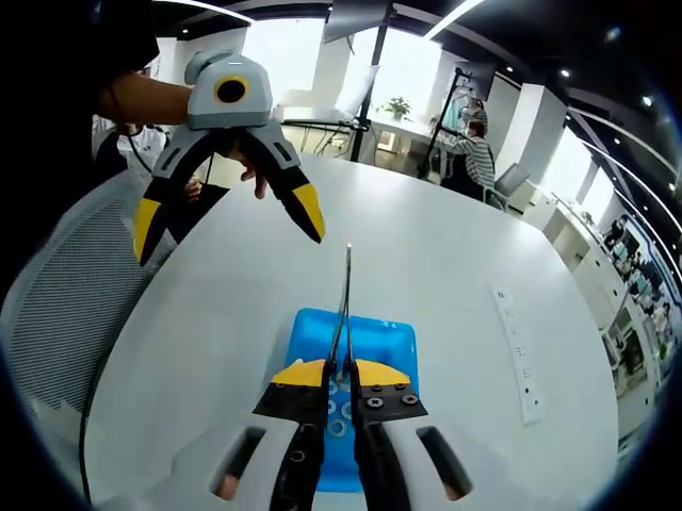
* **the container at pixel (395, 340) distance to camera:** 231 millimetres.
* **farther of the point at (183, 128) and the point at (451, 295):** The point at (451, 295).
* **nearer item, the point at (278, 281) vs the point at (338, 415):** The point at (338, 415).
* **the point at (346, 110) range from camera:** 742 millimetres.
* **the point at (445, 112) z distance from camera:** 1375 millimetres.
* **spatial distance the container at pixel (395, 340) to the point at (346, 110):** 849 millimetres.
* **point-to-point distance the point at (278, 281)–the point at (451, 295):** 273 millimetres.
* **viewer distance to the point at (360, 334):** 231 millimetres.
